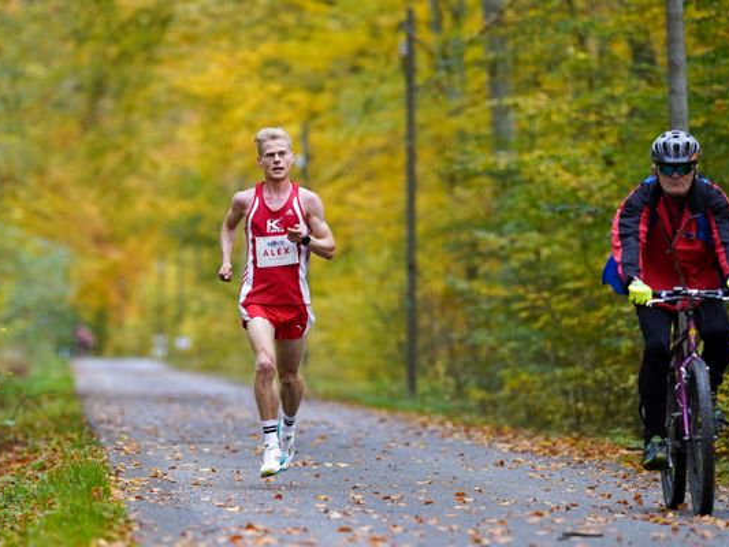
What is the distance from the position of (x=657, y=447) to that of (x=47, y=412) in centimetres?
1990

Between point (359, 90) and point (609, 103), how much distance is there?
2225 centimetres

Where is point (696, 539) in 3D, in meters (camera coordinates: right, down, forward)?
(1.69, 1.35, 14.29)

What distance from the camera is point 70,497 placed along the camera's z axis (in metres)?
16.6

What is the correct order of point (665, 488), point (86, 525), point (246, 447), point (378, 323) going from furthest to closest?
point (378, 323), point (246, 447), point (665, 488), point (86, 525)

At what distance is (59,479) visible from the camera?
19.1 meters

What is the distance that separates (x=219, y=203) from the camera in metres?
75.0

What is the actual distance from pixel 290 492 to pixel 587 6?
70.2ft

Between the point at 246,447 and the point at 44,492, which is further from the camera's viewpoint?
the point at 246,447

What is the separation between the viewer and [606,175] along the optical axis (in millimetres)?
28417

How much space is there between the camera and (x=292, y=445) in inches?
778

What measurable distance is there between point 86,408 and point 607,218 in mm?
12935

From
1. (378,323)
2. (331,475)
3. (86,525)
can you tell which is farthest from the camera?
(378,323)

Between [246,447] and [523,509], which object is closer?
[523,509]

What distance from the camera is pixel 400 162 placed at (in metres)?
56.2

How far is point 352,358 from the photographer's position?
56.3m

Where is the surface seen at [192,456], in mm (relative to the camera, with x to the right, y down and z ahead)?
(-1439, 1524, 23488)

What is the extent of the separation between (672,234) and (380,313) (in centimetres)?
3493

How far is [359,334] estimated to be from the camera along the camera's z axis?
5366 centimetres

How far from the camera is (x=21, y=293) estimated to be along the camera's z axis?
3045 inches

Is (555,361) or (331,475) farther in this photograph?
(555,361)

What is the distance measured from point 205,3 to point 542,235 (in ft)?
72.8

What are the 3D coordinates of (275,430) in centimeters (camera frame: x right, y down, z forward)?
(-59, 104, 1872)
